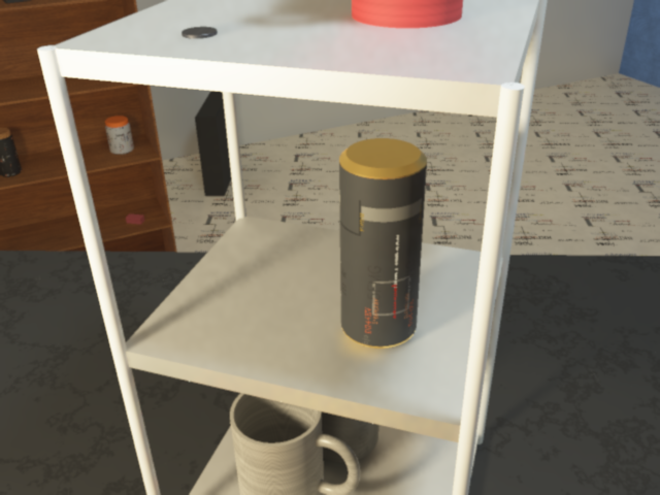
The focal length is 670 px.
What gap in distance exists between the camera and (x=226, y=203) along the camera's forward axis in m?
2.847

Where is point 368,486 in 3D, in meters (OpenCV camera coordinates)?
(0.035, 0.216, 0.603)

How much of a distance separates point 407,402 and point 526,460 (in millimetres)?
295

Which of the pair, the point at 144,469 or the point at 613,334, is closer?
the point at 144,469

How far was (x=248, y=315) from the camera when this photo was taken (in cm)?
48.7

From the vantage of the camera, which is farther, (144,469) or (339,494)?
(339,494)

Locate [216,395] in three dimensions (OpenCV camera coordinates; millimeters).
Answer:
(-124, 161, 726)

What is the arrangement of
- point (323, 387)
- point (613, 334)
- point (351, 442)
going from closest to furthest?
point (323, 387) → point (351, 442) → point (613, 334)

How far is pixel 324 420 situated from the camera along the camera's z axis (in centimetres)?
59.7

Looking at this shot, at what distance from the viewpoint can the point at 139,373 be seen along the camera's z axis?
75.7cm

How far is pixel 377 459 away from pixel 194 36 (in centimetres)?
43.1

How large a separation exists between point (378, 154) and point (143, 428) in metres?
0.271

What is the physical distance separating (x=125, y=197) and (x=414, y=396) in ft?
6.784

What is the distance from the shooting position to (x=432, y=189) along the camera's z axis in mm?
2928

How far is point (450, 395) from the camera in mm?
413

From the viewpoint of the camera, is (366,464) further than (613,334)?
No

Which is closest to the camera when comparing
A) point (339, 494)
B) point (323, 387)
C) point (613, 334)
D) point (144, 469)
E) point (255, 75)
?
point (255, 75)

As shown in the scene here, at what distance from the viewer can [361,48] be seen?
1.106ft

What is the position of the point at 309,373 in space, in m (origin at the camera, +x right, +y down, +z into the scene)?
(-0.013, 0.082, 0.432)

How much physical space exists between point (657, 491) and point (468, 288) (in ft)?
0.952

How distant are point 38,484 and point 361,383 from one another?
385 mm

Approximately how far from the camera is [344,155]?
40.1cm

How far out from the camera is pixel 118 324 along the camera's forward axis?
0.442m
